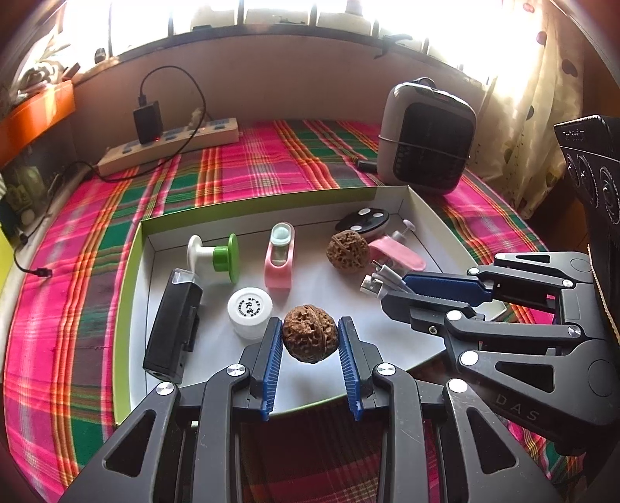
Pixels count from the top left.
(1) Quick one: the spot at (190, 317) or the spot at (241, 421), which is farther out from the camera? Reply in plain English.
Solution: The spot at (190, 317) is further.
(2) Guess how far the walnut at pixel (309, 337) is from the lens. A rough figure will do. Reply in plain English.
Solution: Roughly 10 centimetres from the viewpoint.
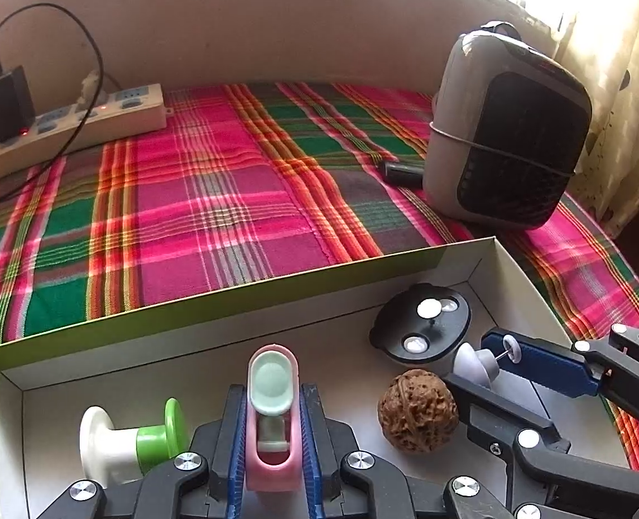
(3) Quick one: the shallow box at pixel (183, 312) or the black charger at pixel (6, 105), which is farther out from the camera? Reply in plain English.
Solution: The black charger is further.
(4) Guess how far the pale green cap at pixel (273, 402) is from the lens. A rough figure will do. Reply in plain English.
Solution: Roughly 10 centimetres from the viewpoint.
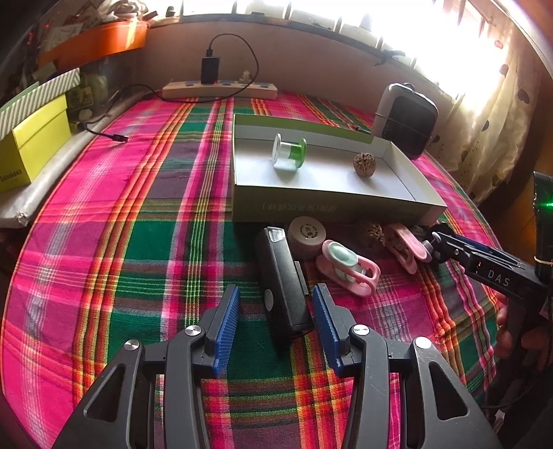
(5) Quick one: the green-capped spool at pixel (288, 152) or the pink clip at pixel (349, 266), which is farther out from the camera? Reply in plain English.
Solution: The green-capped spool is further.
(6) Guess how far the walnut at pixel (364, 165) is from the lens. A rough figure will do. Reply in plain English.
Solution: Roughly 23 centimetres from the viewpoint.
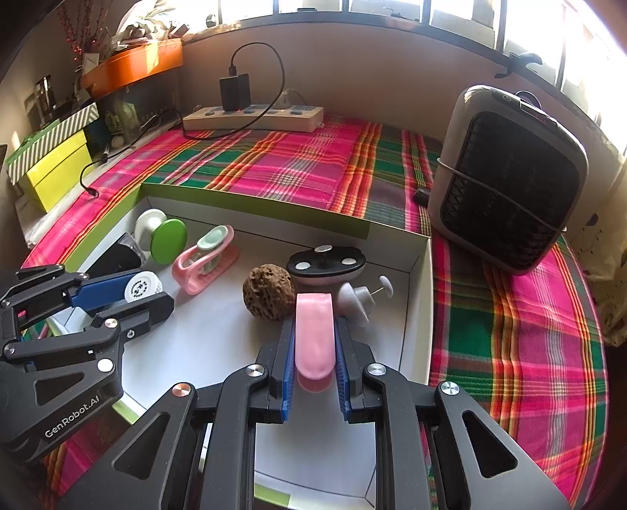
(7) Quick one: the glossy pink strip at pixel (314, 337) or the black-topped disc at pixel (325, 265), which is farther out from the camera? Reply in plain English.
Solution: The black-topped disc is further.
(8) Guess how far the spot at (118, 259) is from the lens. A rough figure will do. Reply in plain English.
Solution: Roughly 13 centimetres from the viewpoint.
